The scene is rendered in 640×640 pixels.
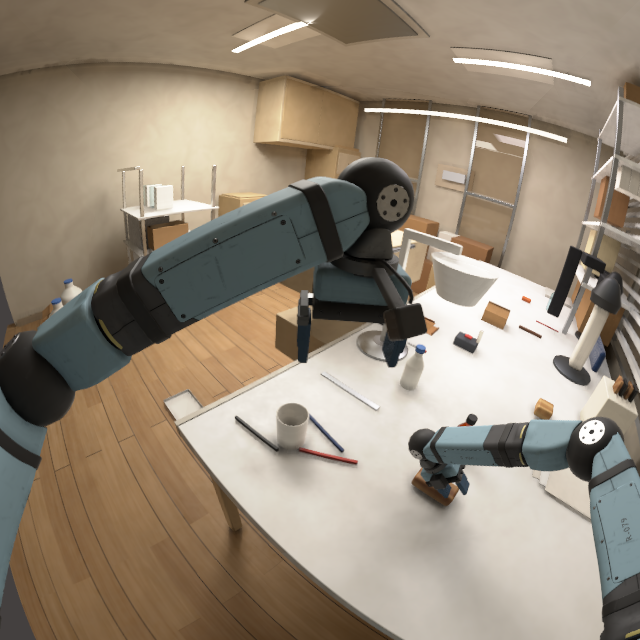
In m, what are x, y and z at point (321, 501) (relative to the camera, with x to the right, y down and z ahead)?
(0.004, 0.458, 0.656)

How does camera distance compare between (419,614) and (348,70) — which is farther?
(348,70)

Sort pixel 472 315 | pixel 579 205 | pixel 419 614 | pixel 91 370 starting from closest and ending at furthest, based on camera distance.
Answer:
pixel 91 370
pixel 419 614
pixel 472 315
pixel 579 205

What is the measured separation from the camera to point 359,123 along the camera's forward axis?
14.751 feet

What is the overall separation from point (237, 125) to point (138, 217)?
91.86 inches

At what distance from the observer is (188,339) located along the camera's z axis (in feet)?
8.61

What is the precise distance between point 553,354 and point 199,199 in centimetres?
426.8

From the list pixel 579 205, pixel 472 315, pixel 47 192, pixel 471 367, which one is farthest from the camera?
pixel 579 205

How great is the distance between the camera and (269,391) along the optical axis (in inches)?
39.21

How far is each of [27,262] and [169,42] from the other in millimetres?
2847

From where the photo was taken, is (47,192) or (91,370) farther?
(47,192)

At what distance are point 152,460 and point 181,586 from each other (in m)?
0.80

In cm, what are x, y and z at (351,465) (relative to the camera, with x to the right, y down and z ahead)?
(8.8, 40.8, 76.4)

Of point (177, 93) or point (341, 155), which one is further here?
point (341, 155)

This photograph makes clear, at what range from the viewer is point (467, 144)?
3457mm

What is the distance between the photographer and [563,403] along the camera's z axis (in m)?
1.02

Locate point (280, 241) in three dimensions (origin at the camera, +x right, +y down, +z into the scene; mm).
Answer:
(-31, -61, 223)

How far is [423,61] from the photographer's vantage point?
6.934 feet

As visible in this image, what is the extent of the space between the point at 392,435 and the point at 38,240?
12.799 ft

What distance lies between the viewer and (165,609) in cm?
74.7

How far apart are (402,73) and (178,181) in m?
3.14

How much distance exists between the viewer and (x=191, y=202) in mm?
2999

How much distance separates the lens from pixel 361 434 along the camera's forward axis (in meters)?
0.87
